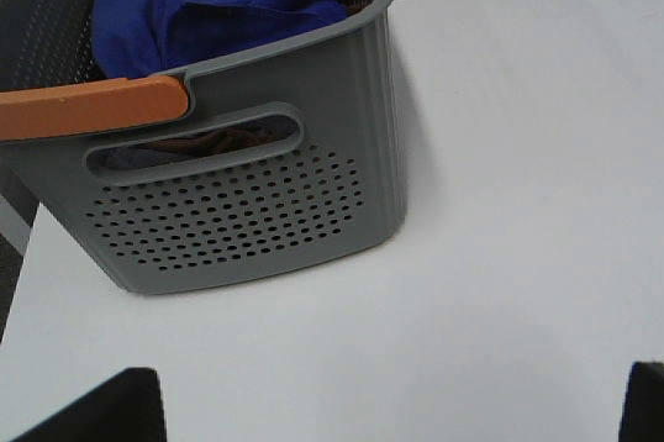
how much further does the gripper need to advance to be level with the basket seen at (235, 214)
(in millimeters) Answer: around 272 millimeters
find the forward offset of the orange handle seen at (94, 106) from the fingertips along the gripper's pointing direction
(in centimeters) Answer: around 20.6 centimeters
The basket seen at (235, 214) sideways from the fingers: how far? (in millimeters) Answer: left: 97 millimeters
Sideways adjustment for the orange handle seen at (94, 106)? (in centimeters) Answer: left: 14.3 centimeters
